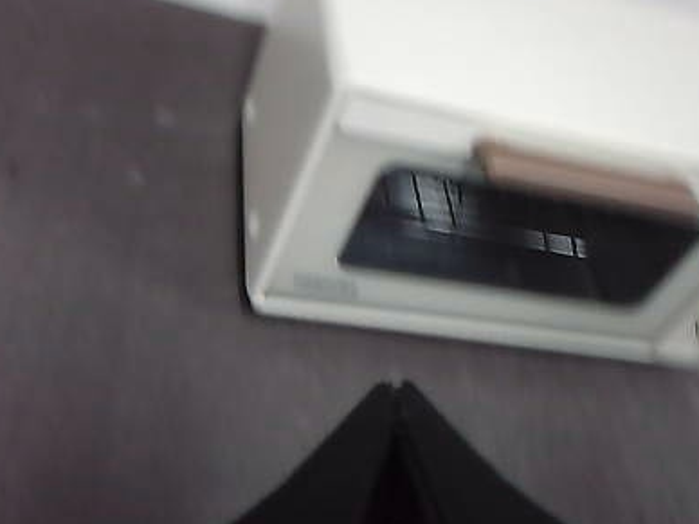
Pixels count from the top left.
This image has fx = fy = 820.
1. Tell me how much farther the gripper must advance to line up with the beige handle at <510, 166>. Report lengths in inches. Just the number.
11.3
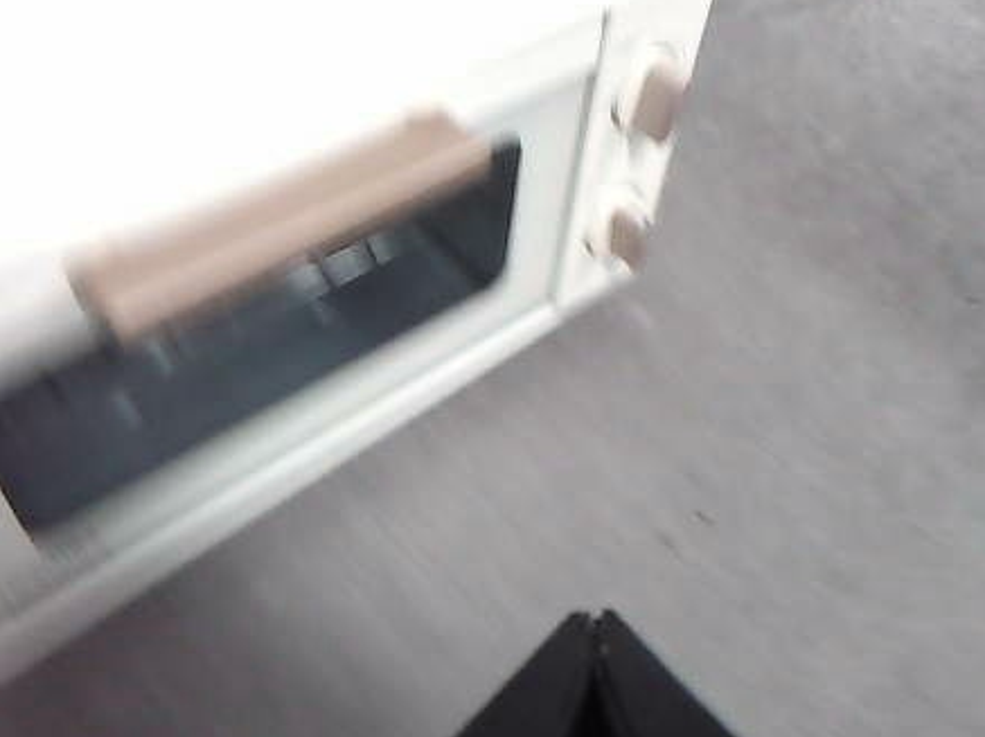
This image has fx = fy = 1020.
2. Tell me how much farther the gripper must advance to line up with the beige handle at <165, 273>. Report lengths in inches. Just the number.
7.2
